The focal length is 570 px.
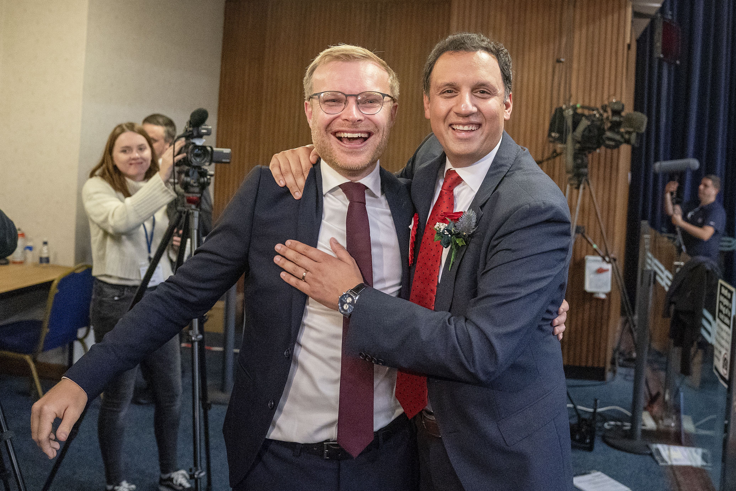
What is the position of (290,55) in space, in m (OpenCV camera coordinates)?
(-0.86, -2.11, 6.35)

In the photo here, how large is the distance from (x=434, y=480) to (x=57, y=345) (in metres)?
2.92

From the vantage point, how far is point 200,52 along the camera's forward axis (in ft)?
19.6

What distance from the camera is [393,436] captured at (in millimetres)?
1412

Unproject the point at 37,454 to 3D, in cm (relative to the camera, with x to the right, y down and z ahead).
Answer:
(-173, 109, 299)

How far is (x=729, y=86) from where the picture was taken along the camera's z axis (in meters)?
5.78

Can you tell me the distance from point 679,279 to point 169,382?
2771mm

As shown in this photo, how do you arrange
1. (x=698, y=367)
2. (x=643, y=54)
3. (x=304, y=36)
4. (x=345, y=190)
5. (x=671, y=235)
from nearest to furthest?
(x=345, y=190), (x=698, y=367), (x=671, y=235), (x=304, y=36), (x=643, y=54)

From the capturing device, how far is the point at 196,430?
210 cm

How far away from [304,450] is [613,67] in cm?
478

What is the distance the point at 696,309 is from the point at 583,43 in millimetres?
3061

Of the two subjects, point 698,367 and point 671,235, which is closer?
point 698,367

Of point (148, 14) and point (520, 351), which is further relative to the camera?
point (148, 14)

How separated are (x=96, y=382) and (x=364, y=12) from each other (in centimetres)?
580

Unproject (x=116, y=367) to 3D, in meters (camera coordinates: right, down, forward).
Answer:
(-0.53, 0.26, 1.20)

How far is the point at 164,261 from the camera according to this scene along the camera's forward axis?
2.98 metres

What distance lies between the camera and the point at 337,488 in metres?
1.33

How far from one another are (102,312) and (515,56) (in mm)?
4100

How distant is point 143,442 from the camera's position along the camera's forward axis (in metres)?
3.26

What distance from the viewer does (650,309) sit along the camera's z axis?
141 inches

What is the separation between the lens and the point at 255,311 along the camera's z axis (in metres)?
1.36

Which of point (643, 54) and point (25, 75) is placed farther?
point (643, 54)

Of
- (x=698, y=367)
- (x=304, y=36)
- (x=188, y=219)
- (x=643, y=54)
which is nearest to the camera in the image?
(x=188, y=219)
